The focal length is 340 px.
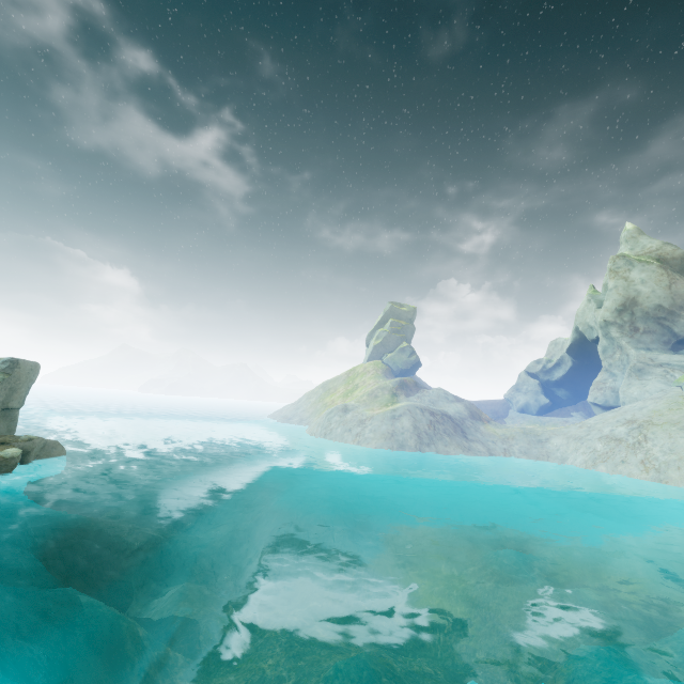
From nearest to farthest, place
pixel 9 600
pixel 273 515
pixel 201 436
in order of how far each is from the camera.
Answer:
pixel 9 600
pixel 273 515
pixel 201 436

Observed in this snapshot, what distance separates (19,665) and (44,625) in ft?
6.96

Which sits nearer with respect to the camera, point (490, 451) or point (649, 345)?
point (490, 451)

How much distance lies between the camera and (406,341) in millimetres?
69188

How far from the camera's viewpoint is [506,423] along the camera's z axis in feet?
192

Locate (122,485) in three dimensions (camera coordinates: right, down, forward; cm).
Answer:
(-2667, 1746, 4153)

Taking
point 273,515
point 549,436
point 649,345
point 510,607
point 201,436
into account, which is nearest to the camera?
point 510,607

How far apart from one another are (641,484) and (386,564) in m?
21.1

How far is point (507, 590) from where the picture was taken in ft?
59.5

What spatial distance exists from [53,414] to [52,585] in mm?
70361

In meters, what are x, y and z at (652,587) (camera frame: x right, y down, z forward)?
(16.58, 13.10, 18.27)

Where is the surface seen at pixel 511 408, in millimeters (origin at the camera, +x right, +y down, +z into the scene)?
(30493, 12024, 61562)

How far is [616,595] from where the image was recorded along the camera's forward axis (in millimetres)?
18062

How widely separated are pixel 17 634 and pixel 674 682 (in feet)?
60.4

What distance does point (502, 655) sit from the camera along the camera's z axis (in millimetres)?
15648

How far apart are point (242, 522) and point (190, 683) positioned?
1528cm

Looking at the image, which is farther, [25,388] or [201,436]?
[201,436]

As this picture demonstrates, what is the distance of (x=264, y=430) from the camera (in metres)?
55.8

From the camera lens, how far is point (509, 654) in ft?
51.1

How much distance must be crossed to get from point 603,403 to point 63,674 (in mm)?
53717

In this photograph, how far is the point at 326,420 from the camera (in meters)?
40.8

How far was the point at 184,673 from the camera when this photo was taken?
42.2 feet

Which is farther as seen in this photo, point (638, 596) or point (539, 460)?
point (539, 460)
